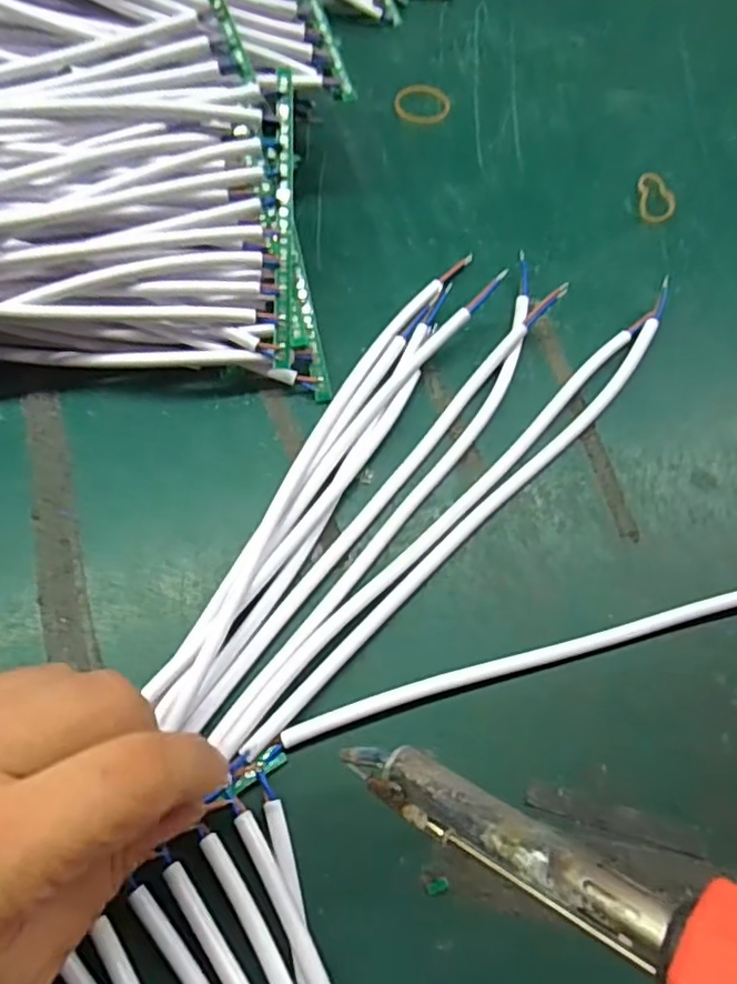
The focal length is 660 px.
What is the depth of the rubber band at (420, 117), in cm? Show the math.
Edges: (393, 105), (451, 105)
Real span ≈ 3.5 cm
Span in pixels = 451 − 393 = 58 px
Distance = focal length × real span ÷ span in pixels = 660 × 3.5 ÷ 58 = 39.8 cm
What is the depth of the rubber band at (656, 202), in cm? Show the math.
Edges: (654, 172), (654, 225)
Real span ≈ 3.0 cm
Span in pixels = 225 − 172 = 53 px
Distance = focal length × real span ÷ span in pixels = 660 × 3.0 ÷ 53 = 37.4 cm
